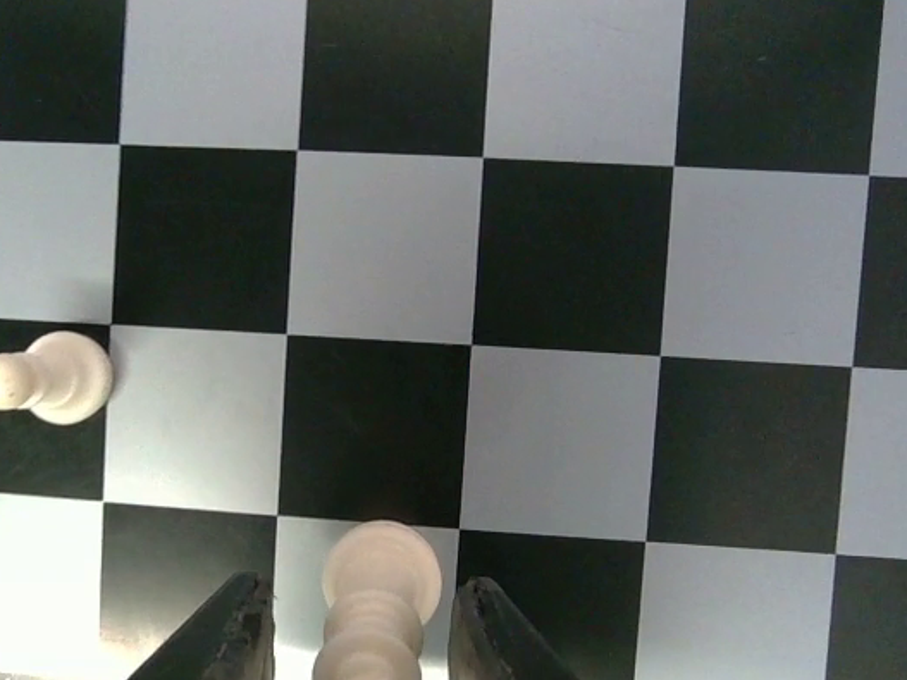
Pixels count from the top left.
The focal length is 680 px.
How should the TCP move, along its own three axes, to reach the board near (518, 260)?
right: 2 cm, up: 4 cm, forward: 4 cm
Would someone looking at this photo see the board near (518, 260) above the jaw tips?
yes
